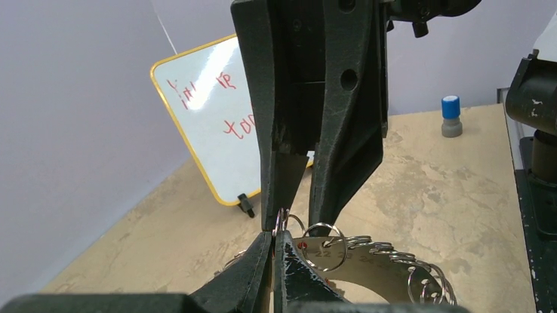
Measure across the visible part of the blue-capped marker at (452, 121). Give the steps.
Actual span: about 6.9 cm
Edges: (452, 96), (452, 137)
Span in the image = 137 - 96 = 41 px
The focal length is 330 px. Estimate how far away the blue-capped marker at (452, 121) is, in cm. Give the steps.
Distance from the camera = focal length * actual span / span in the image = 330 * 6.9 / 41 = 55.5 cm
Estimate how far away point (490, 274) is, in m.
0.322
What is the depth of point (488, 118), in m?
0.557
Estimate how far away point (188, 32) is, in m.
0.794
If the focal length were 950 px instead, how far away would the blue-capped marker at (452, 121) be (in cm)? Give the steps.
Distance from the camera = focal length * actual span / span in the image = 950 * 6.9 / 41 = 159.9 cm
